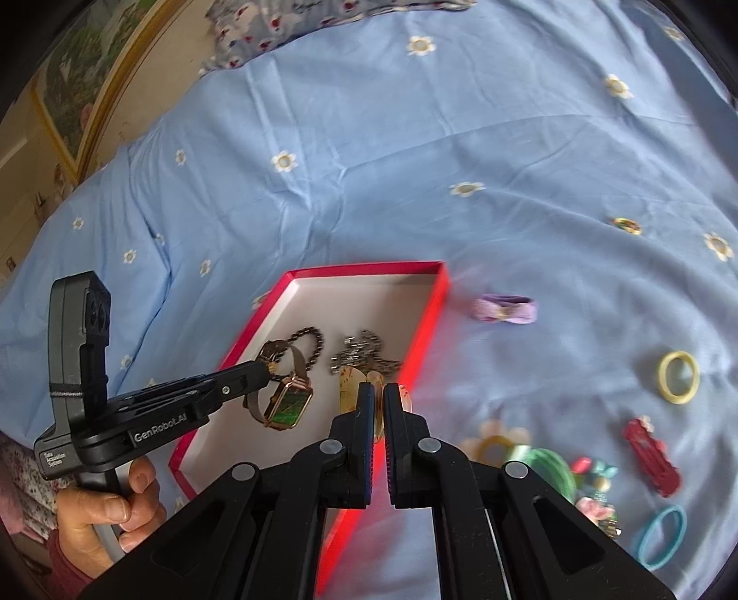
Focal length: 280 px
The distance from the camera to the point at 516,144 comes out to 12.0 inches.
Comparing how far the point at 439,303 and the point at 314,327 are from the camera, the farther is the point at 314,327.
A straight line from the point at 439,303 to the point at 449,146 would be 10.9 inches long.
Of the two, the point at 595,335 and the point at 591,198, the one nearest the camera is the point at 595,335.
